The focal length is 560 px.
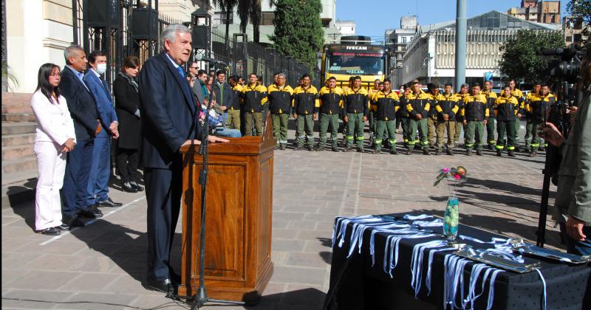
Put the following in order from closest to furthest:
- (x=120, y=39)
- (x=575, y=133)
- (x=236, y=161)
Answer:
1. (x=575, y=133)
2. (x=236, y=161)
3. (x=120, y=39)

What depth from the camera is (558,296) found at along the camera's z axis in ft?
8.50

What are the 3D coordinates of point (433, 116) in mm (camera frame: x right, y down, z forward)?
(3941, -1088, 16094)

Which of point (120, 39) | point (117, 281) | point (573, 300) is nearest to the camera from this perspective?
point (573, 300)

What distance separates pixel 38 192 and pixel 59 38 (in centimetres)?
929

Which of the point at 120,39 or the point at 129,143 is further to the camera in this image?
the point at 120,39

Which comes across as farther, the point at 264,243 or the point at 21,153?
the point at 21,153

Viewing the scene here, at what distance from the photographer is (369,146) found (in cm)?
1786

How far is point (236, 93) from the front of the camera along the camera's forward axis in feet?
54.9

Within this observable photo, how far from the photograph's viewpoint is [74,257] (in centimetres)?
548

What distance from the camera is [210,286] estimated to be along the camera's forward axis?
429 centimetres

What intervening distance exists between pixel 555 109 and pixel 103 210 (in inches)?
226

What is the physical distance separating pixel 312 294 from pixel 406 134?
12.3m

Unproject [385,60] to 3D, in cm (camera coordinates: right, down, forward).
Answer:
(346, -363, 2148)

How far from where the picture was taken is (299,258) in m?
5.60

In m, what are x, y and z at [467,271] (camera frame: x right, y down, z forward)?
(0.80, 0.54, 2.61)

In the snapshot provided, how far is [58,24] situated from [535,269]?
563 inches

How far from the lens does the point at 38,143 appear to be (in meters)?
6.25

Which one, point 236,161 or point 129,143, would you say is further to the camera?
point 129,143

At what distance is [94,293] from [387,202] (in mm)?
5220

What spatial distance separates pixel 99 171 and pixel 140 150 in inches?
138

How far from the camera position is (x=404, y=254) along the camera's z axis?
2.96 m

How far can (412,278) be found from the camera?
2.90m
